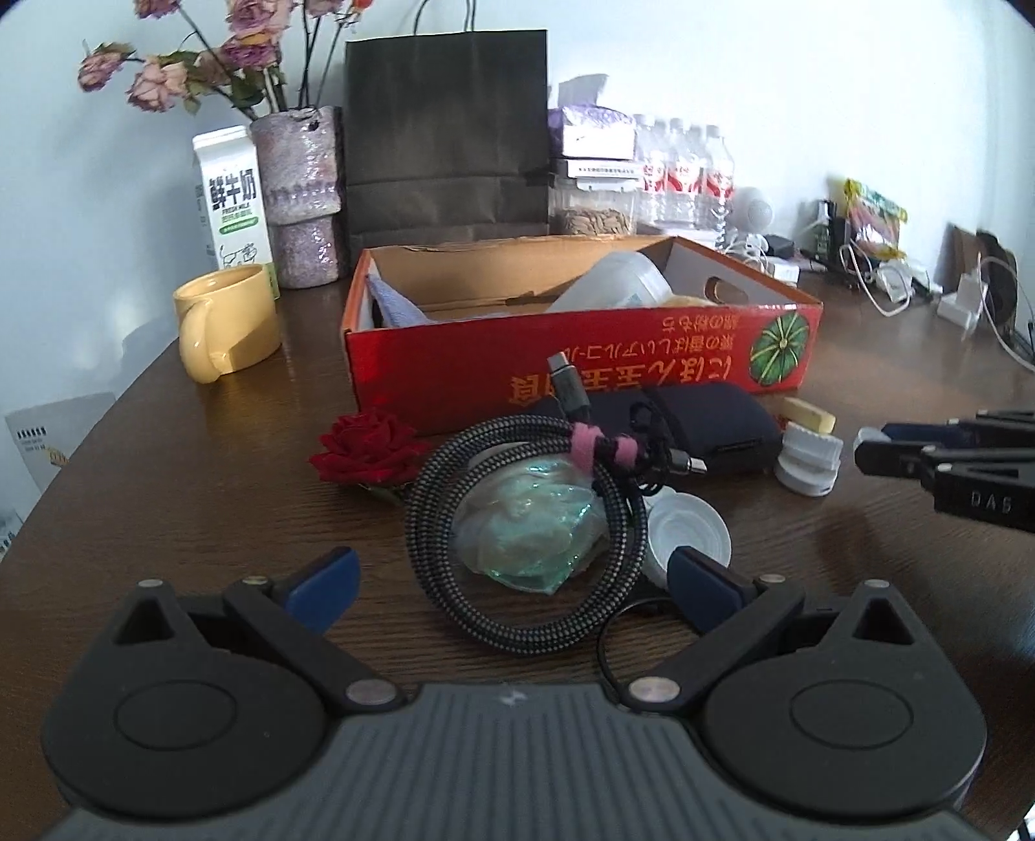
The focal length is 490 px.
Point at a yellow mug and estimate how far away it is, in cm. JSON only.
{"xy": [224, 310], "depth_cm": 33.7}
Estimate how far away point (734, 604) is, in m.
0.097
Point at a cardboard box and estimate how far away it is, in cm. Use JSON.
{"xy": [451, 375], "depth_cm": 26.1}
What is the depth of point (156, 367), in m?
0.393
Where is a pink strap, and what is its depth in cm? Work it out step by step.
Pixel: (583, 436)
Edges: (577, 468), (589, 425)
Apparent size = √((589 - 577)² + (468 - 425)²) = 45 px
True size ≈ 1.6 cm
Distance = focal length × true size / apparent size = 490 × 1.6 / 45 = 17.4 cm
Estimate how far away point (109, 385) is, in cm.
68.1
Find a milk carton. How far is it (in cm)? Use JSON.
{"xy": [228, 191], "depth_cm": 43.7}
